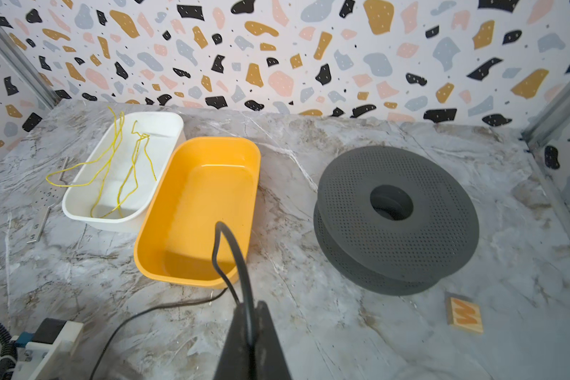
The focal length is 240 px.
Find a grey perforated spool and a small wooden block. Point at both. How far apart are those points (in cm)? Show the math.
Grey perforated spool: at (435, 225), depth ≈ 31.0 cm
Small wooden block: at (465, 314), depth ≈ 29.5 cm
Difference in the image plane ≈ 10.2 cm
Depth difference = 31.0 − 29.5 = 1.5 cm
Distance = √(difference in the image plane² + depth difference²) = √(10.2² + 1.5²) = 10.3 cm
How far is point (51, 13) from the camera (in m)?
0.535
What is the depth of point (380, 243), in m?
0.304
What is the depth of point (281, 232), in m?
0.398
